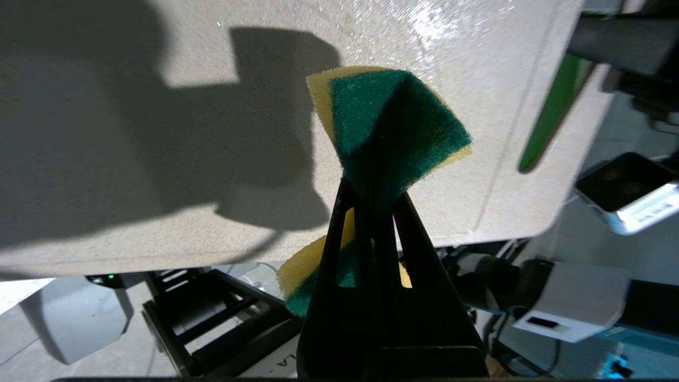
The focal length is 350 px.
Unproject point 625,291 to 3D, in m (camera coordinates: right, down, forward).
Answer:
(0.322, 0.108, 0.385)

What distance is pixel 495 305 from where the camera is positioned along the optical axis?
0.46m

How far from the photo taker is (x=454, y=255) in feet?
1.75

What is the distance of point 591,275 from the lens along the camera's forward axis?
413 millimetres

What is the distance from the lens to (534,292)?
0.43 meters

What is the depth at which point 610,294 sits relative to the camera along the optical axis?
1.283 ft

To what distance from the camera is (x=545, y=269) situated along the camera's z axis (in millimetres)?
438

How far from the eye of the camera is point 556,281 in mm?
425

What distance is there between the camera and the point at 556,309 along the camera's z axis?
0.41 meters

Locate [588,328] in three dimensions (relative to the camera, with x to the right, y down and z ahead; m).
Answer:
(0.283, 0.151, 0.389)

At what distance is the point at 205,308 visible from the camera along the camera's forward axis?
0.71 metres

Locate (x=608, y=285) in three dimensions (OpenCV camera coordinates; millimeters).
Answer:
(313, 105, 398)
